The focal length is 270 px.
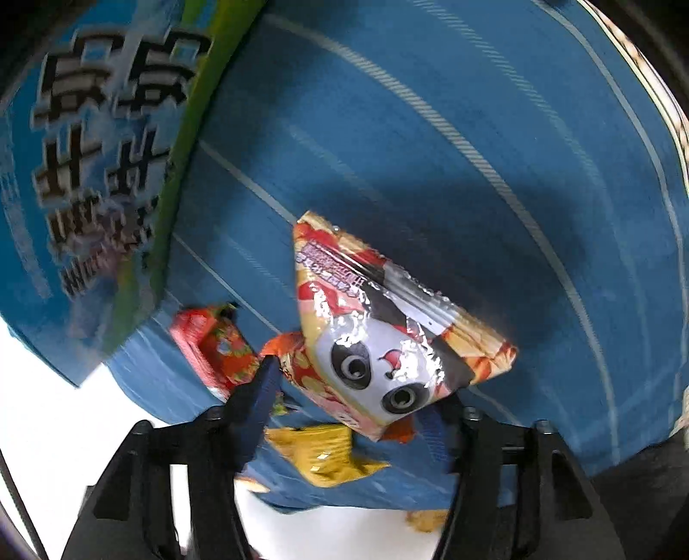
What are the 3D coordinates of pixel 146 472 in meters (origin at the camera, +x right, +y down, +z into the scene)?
(-0.059, 0.054, 0.049)

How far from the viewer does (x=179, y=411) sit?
335 millimetres

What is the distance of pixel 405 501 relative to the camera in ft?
0.849

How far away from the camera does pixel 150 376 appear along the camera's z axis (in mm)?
303

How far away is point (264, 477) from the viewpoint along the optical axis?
1.349ft

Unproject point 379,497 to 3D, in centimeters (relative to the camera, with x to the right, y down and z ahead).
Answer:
(4.9, 27.2, 27.2)

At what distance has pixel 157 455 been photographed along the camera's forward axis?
5.7cm

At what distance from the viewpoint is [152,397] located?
0.376 m

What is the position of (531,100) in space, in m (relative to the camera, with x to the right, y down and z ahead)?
(0.062, -0.062, 0.054)

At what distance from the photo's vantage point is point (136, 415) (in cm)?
52.7

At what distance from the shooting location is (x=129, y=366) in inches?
13.25

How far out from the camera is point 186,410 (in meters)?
0.314
